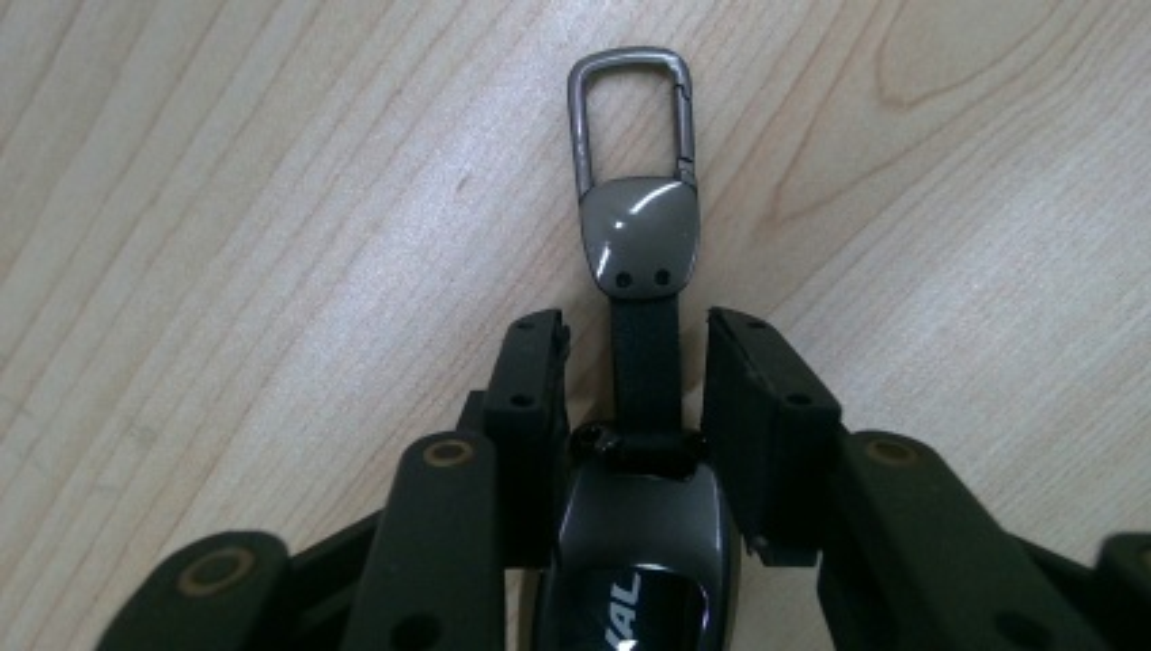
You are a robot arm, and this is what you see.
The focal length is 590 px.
Before I pick it up, is the grey metal carabiner clip wider than 4.2 centimetres? Answer in JSON. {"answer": false}
How far back from the lens is the grey metal carabiner clip? Give it in cm. Answer in JSON. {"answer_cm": 9.8}
